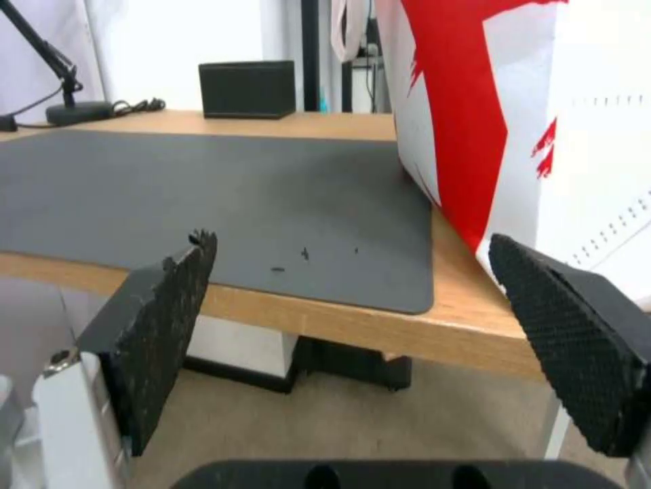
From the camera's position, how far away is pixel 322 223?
31.4cm

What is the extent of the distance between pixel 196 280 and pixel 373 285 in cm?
14.4

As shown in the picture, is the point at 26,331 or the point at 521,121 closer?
the point at 521,121

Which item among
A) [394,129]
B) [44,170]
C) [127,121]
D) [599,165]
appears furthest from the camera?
[127,121]

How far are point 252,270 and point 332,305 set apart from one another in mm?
71

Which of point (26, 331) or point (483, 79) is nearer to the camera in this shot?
point (483, 79)

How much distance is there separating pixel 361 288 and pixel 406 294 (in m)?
0.030

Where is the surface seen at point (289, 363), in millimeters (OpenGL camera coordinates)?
(-135, -321, -1212)

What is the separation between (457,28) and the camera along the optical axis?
22.8 centimetres

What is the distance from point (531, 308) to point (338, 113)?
772mm

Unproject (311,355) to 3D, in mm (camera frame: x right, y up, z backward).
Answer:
(-55, -314, -1268)

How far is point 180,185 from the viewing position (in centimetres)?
41.6

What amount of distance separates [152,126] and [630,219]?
84.0cm

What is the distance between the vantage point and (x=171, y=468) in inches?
39.15

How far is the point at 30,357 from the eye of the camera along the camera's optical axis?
40.34 inches

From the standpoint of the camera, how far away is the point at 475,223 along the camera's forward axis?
24.5 centimetres

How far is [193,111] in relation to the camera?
930 mm

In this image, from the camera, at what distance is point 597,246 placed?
0.206 meters

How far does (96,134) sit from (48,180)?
27.8 cm

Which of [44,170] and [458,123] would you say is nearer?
[458,123]

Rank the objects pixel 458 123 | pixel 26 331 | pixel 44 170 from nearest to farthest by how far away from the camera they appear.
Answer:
pixel 458 123 < pixel 44 170 < pixel 26 331

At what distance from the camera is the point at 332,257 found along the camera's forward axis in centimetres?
26.3

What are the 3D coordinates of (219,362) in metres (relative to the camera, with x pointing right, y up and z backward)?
(-0.410, -0.335, -1.270)
